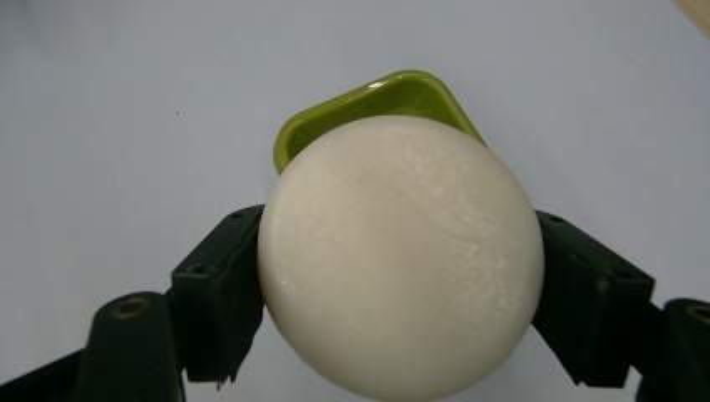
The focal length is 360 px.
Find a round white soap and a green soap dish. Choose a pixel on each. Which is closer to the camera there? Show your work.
Round white soap: pixel (401, 240), depth ~ 7.2 cm
Green soap dish: pixel (411, 94), depth ~ 19.0 cm
Depths: 7.2 < 19.0
Closer: round white soap
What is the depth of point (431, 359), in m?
0.068
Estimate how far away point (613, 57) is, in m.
0.231
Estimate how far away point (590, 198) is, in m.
0.202
